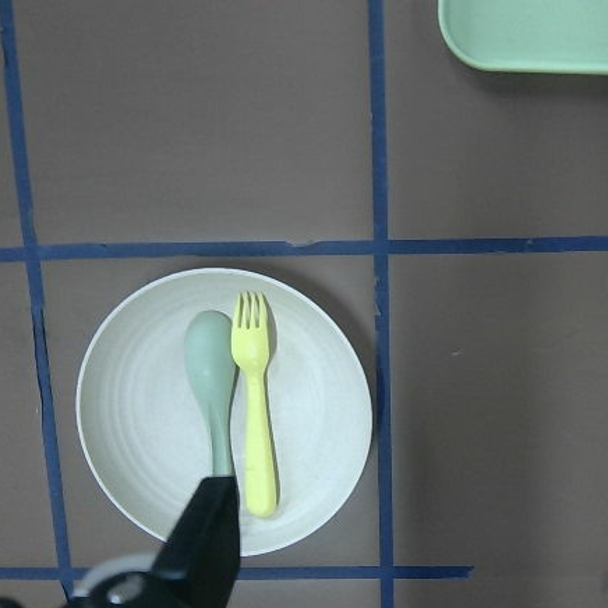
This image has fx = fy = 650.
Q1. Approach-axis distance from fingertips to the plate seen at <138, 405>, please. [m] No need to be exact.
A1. 0.28

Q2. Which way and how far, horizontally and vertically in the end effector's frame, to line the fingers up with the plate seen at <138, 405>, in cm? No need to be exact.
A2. left: 19; down: 7

